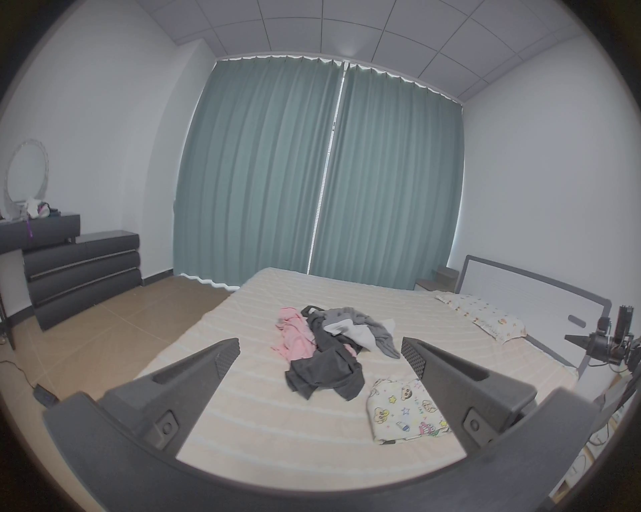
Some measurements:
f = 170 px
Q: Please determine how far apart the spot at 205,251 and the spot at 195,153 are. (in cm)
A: 113.1
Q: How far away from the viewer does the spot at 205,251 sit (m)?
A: 1.736
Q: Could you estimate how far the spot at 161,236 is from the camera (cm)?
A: 152.1
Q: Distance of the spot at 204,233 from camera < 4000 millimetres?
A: yes
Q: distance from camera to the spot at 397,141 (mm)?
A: 1540
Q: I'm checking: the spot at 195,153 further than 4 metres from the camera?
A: no
